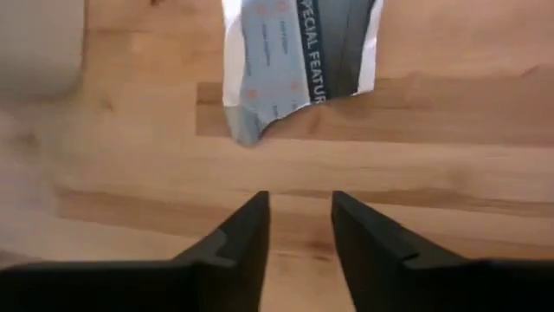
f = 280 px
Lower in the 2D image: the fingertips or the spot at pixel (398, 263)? The spot at pixel (398, 263).
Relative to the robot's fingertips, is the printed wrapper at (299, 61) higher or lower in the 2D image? Higher.
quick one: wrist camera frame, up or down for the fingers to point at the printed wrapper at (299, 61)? Up.
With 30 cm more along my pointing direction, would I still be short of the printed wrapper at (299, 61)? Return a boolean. False
